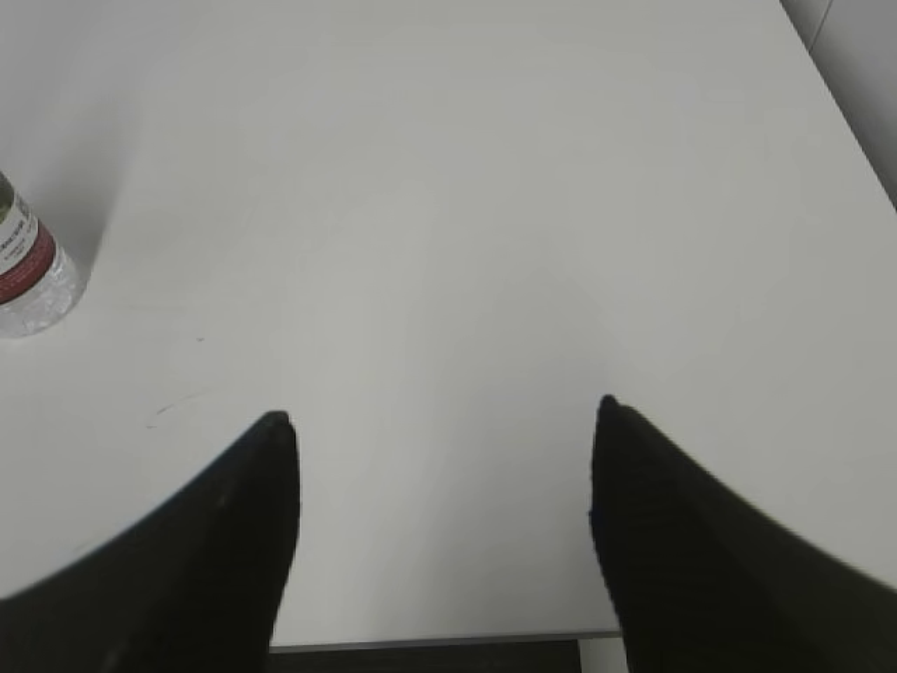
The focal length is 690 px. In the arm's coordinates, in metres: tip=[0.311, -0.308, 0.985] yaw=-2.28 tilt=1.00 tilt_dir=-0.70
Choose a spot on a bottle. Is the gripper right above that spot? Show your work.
Bottle: at (38, 276)
Spot straight below the gripper: (446, 637)
Offset right in the picture ≈ -0.224 m
Offset up in the picture ≈ 0.184 m
Picture right, in the arm's axes = (cos(yaw), sin(yaw)) = (cos(-2.28), sin(-2.28)) = (-0.651, -0.759)
Picture up, in the arm's axes = (-sin(yaw), cos(yaw)) = (0.759, -0.651)
Move = offset right × picture right + offset up × picture up = -0.224 × (-0.651, -0.759) + 0.184 × (0.759, -0.651) = (0.285, 0.050) m
Goal = tip + move = (0.311, -0.308) + (0.285, 0.050) = (0.596, -0.258) m
Length of the move = √(0.285² + 0.050²) = 0.289 m
Lined up (within 0.02 m)? 0.289 ≥ 0.02, so no
